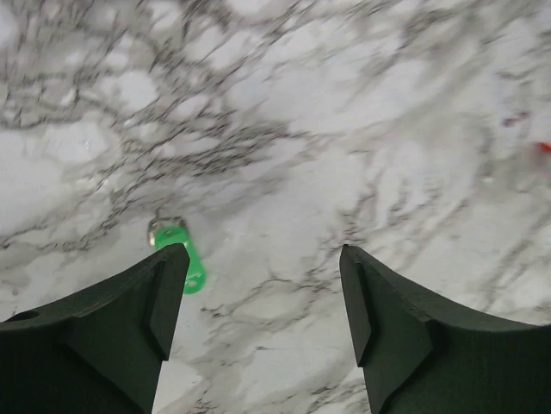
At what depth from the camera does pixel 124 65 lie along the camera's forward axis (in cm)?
18.8

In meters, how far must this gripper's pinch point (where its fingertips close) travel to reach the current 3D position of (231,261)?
0.086

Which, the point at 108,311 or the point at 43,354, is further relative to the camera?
the point at 108,311

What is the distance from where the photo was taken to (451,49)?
23.3 cm

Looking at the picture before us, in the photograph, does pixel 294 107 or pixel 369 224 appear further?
pixel 369 224

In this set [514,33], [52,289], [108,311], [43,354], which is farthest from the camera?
[514,33]

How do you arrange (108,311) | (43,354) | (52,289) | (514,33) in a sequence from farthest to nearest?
1. (514,33)
2. (52,289)
3. (108,311)
4. (43,354)

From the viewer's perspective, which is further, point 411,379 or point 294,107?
point 294,107

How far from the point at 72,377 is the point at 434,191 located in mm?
252

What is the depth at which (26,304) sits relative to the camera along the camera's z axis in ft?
0.670

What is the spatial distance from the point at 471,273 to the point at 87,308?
0.962 ft

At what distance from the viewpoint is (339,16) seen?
8.29 inches

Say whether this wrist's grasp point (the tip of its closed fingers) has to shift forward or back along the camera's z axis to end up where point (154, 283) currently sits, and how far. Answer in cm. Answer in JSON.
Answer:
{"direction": "back", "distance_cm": 3.7}

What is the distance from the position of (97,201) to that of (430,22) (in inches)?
9.63

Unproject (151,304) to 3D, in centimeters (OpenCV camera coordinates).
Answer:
(-4.1, 3.0, 10.9)

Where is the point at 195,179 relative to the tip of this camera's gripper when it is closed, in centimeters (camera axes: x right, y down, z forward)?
(-4.5, -3.8, 6.3)

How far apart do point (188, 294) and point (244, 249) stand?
0.156 ft

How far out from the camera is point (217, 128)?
8.19 inches

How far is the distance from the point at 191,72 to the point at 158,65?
0.73 inches

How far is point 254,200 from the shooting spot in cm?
22.4

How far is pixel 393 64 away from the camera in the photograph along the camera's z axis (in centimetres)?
22.6

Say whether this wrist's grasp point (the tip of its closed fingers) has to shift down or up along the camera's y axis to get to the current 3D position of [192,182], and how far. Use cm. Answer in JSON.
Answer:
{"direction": "up", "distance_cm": 3.7}

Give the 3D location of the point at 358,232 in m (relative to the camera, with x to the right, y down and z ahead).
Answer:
(0.059, 0.016, 0.248)

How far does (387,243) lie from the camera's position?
25.6 centimetres

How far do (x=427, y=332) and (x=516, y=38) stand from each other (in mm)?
273

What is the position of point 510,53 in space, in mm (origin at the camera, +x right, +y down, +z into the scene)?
(170, -116, 245)

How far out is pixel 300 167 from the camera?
0.742ft
